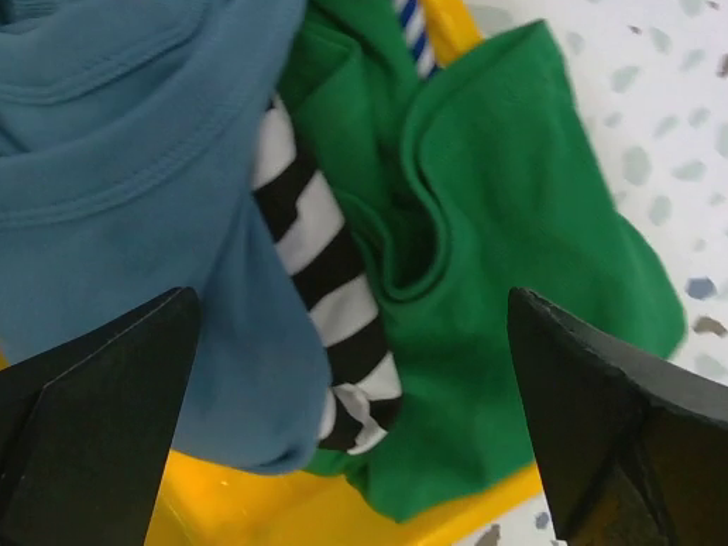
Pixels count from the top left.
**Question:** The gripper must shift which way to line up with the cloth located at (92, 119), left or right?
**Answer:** left

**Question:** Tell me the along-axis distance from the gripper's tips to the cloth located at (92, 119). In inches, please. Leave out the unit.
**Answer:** 1.3

